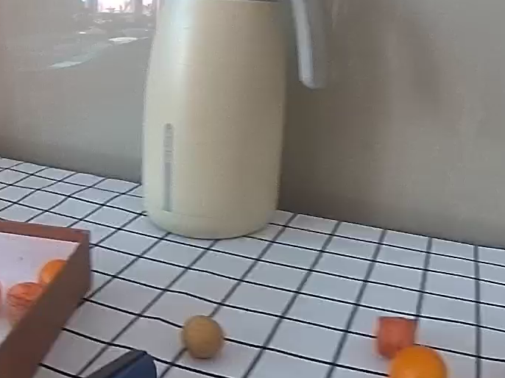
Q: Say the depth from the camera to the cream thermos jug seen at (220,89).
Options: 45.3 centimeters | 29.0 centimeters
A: 45.3 centimeters
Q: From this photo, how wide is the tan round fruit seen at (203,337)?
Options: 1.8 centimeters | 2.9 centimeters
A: 2.9 centimeters
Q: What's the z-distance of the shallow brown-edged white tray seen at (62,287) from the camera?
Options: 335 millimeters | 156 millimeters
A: 335 millimeters
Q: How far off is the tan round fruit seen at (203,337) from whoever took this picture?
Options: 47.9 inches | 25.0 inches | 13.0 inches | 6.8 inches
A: 13.0 inches
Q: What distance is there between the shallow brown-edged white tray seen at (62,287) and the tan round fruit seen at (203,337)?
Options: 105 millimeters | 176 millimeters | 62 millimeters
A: 105 millimeters
